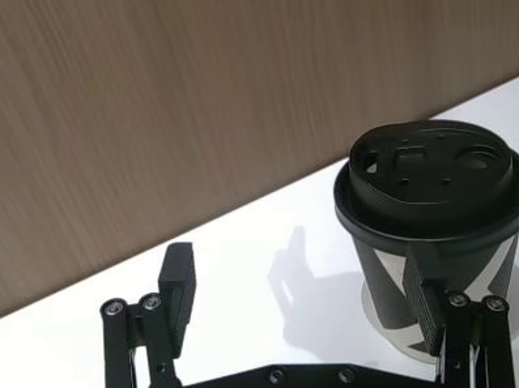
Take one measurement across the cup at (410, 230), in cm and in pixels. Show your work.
Physical size ≈ 8.2 cm
Endpoints: (336, 208), (513, 262)
Apparent size = √((513 - 336)² + (262 - 208)²) = 185 px
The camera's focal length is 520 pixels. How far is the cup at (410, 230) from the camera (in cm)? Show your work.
Distance = focal length × physical size / apparent size = 520 × 8.2 / 185 = 23.0 cm
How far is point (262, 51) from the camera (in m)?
0.379
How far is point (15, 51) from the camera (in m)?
0.304
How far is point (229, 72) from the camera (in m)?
0.374
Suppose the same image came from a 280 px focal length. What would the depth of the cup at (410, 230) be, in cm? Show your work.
Distance = focal length × physical size / apparent size = 280 × 8.2 / 185 = 12.4 cm
